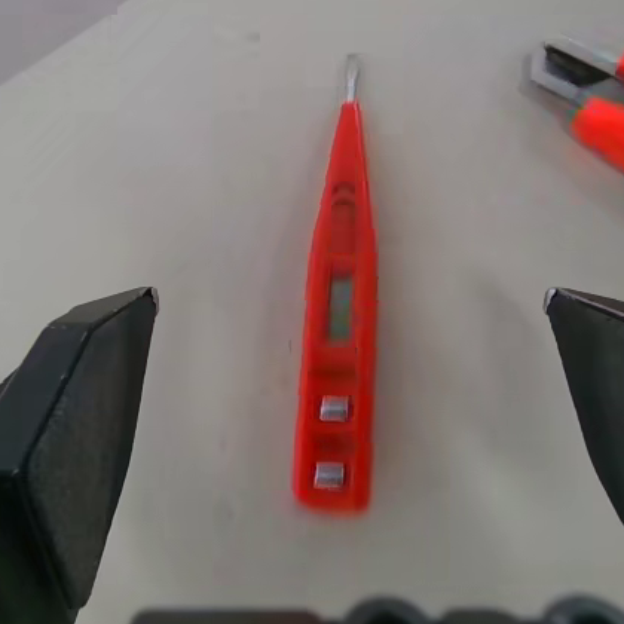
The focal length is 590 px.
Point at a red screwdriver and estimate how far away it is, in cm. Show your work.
Location: (336, 366)
Endpoints: (304, 285), (375, 288)
Span in the image = √((375 − 304)² + (288 − 285)²) = 71 px
True span ≈ 1.7 cm
Depth = focal length × true span / span in the image = 590 × 1.7 / 71 = 14.1 cm
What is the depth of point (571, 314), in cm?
9.6
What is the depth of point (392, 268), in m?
0.150
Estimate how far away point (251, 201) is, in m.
0.164
